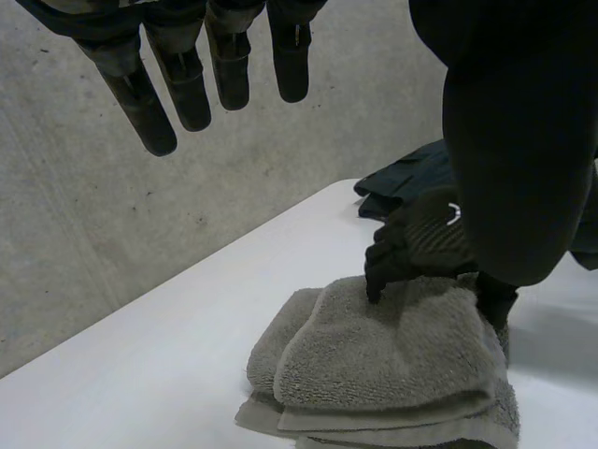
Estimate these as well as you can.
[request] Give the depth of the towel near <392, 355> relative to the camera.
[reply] Close to 288 mm.
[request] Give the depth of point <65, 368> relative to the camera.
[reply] Close to 520 mm.
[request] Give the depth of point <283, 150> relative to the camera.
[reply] Close to 897 mm.
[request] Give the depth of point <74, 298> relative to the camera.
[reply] Close to 608 mm.
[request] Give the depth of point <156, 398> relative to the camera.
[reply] Close to 404 mm.
